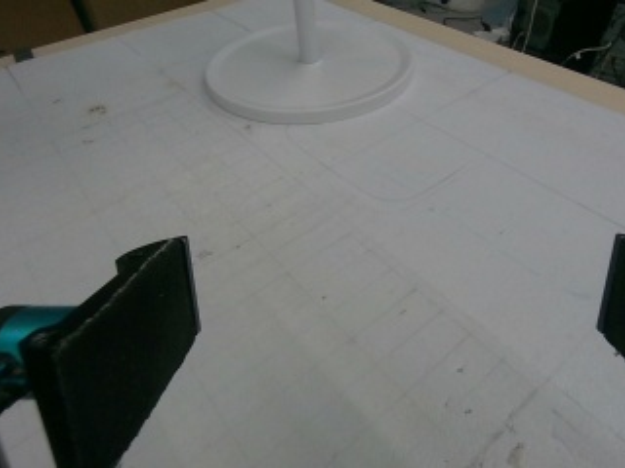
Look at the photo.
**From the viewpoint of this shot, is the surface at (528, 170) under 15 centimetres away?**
No

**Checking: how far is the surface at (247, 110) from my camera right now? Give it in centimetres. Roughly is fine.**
About 38 centimetres

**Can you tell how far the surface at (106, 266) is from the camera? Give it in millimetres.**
About 275 millimetres

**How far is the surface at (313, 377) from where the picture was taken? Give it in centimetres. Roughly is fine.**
About 21 centimetres

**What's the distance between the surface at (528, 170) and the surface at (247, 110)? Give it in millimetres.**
About 237 millimetres

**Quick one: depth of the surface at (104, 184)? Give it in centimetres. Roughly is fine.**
About 34 centimetres

